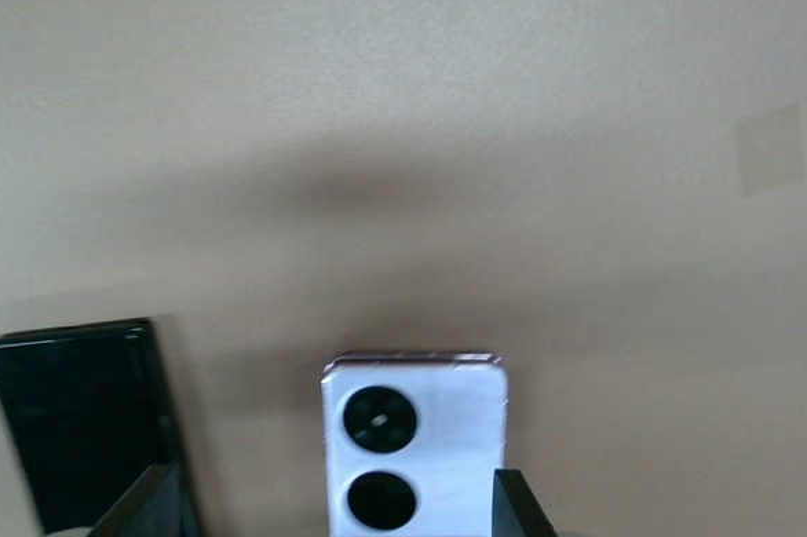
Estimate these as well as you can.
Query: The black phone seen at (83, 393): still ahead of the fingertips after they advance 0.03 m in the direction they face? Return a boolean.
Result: true
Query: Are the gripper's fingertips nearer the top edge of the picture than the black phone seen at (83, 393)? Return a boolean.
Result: false
